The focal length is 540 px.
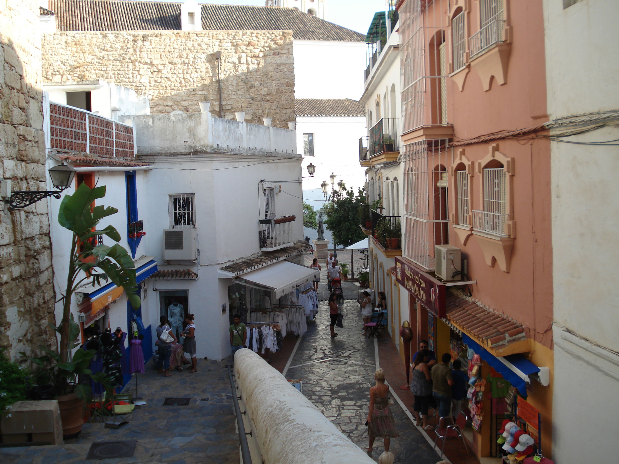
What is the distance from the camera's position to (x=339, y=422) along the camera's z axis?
10.4 meters

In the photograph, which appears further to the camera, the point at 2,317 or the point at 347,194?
the point at 347,194

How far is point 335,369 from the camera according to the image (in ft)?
46.0

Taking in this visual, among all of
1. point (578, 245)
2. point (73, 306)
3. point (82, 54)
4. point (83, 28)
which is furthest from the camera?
point (83, 28)

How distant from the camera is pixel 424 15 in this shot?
1126 cm

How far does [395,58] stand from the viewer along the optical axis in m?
15.2

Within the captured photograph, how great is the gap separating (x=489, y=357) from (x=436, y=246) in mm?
2919

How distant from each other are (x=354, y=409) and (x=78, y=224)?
254 inches

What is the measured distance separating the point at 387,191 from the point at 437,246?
8679mm

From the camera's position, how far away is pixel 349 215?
25219mm

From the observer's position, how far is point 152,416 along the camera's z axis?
10.2 m

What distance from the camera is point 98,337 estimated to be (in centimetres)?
1122

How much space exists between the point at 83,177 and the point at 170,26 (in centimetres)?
2189

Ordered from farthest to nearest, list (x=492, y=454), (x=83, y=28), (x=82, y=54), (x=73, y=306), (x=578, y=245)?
(x=83, y=28)
(x=82, y=54)
(x=73, y=306)
(x=492, y=454)
(x=578, y=245)

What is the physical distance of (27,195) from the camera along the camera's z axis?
8133mm

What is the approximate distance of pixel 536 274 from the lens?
6828mm

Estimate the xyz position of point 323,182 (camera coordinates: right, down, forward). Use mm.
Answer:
(673, -2295, 25375)

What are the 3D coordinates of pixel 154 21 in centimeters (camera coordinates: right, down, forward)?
(-879, -1190, 3073)

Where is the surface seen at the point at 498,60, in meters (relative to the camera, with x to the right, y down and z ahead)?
(2.61, -2.36, 7.49)

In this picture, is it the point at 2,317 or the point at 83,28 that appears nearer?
the point at 2,317

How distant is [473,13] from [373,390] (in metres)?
6.17

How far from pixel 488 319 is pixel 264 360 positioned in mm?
3346

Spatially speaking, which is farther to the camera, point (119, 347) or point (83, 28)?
point (83, 28)
